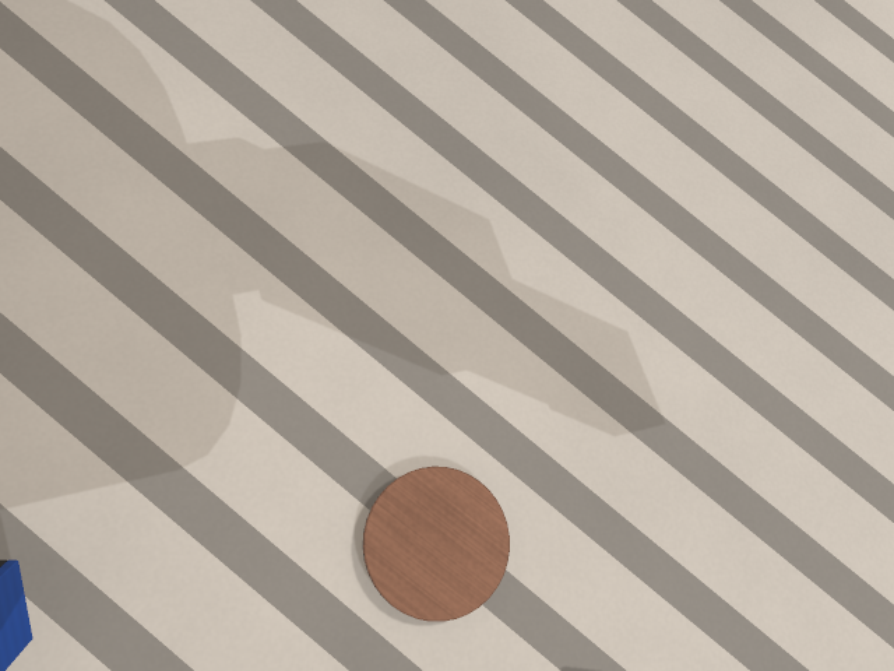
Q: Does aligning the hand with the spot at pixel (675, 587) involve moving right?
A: yes
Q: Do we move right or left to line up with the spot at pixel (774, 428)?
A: right
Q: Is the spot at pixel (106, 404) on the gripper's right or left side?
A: left
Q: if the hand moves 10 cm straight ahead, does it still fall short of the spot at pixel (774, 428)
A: no
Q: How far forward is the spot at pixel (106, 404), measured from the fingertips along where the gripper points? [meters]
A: 0.02 m
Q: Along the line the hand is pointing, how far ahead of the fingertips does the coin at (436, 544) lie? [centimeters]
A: 2 cm
